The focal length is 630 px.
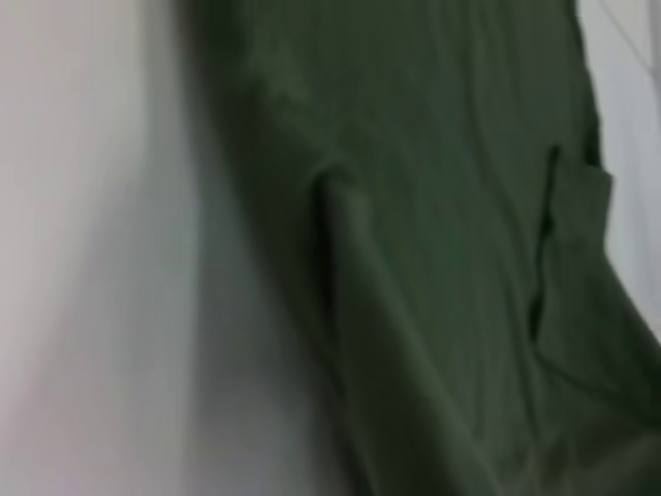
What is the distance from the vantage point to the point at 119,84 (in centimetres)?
22.3

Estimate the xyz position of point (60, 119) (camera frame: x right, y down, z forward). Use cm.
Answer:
(-8.5, -4.3, 20.5)

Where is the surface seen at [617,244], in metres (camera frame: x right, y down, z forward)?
(0.295, -0.008, 0.638)

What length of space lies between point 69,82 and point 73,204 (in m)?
0.040

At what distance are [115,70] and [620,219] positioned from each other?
578 millimetres

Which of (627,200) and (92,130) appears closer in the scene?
(92,130)

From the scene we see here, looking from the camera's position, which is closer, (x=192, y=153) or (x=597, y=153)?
(x=192, y=153)

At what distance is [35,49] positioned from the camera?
200mm

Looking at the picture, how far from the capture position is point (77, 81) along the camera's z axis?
0.691ft

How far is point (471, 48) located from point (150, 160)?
265mm

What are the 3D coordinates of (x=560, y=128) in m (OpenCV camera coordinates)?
(0.196, -0.102, 0.525)

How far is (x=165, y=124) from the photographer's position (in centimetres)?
23.8

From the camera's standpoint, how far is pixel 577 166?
21.07 inches

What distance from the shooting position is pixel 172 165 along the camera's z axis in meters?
0.239

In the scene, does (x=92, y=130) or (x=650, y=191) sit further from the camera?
(x=650, y=191)

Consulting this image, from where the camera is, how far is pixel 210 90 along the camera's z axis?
0.832ft

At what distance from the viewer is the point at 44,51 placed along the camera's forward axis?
0.203 metres

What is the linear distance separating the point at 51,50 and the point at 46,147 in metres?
0.032

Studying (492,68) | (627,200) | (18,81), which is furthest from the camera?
(627,200)

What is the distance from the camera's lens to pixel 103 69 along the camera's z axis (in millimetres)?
219

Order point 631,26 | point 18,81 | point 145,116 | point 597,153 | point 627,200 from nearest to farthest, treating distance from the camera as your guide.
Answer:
point 18,81 < point 145,116 < point 597,153 < point 627,200 < point 631,26

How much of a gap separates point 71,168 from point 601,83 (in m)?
0.607
